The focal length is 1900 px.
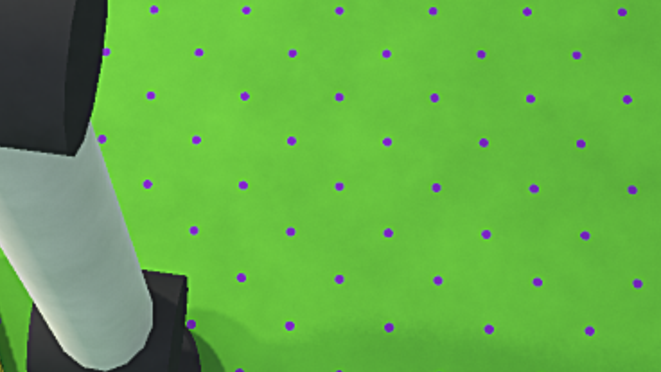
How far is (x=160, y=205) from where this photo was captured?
4.004 ft

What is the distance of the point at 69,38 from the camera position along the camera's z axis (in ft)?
1.869

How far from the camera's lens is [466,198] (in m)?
1.227

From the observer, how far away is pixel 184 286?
1.058 meters
